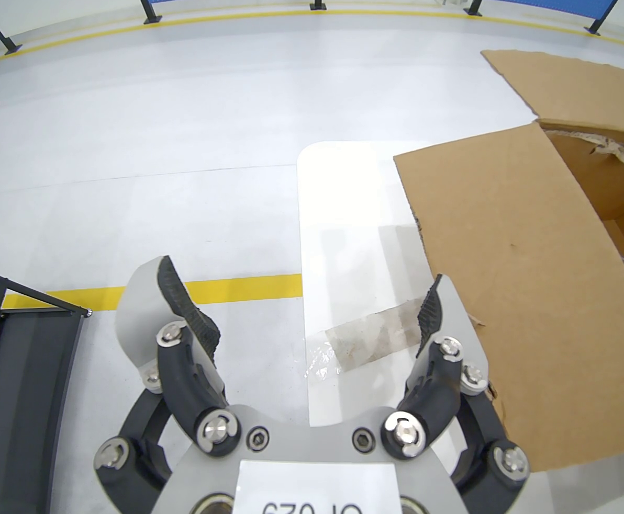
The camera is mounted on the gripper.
camera to the spot at pixel (47, 167) distance pls
Answer: around 1241 millimeters
camera to the spot at pixel (279, 341) distance pls
Answer: around 878 millimeters
camera to the spot at pixel (112, 347) distance pls
Answer: around 866 millimeters
camera to the spot at pixel (231, 318) distance pls
Answer: around 914 millimeters
camera to the spot at pixel (280, 235) distance pls
Answer: around 1071 millimeters
camera to the spot at pixel (45, 429) distance pls
Answer: around 693 millimeters
Please tell me the depth of the spot at pixel (279, 229) as seen from the camera.
Answer: around 1085 millimeters
Judging from the image, how far is the spot at pixel (47, 167) from the spot at pixel (279, 229)?
Answer: around 1348 millimeters
